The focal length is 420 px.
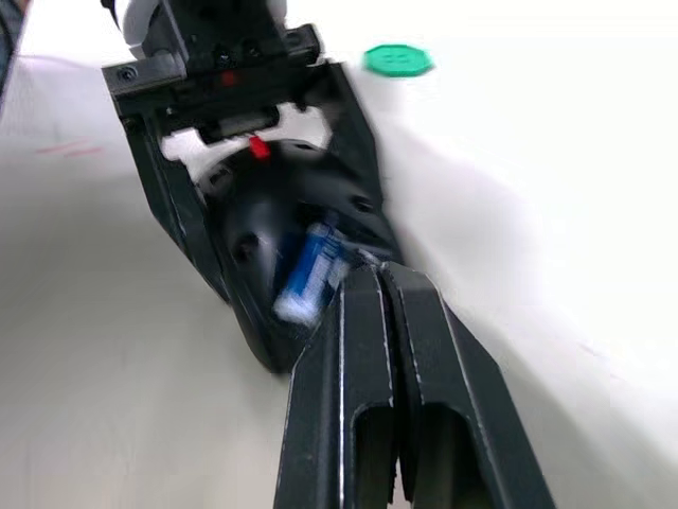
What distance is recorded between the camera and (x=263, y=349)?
0.428ft

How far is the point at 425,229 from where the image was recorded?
0.578 feet

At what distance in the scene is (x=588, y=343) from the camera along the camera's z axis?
0.450ft

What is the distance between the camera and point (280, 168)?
0.153 meters

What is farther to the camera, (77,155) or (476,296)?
(77,155)

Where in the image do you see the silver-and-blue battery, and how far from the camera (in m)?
(309,271), 0.131 m

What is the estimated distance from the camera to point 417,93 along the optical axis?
263 mm

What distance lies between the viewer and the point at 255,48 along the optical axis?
14.6 cm

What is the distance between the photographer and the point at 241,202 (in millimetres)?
146

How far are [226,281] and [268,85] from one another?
81 millimetres

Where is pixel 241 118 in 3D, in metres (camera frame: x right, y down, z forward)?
(-0.042, -0.057, 0.177)

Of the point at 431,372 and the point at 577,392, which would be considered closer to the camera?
the point at 431,372

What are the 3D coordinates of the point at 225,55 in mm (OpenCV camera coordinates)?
(-39, -67, 142)

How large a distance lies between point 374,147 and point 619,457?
12.7 centimetres

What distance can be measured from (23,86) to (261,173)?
23.0cm

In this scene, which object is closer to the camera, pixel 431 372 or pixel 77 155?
pixel 431 372

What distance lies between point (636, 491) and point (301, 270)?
0.108 m

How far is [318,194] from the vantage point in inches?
5.73
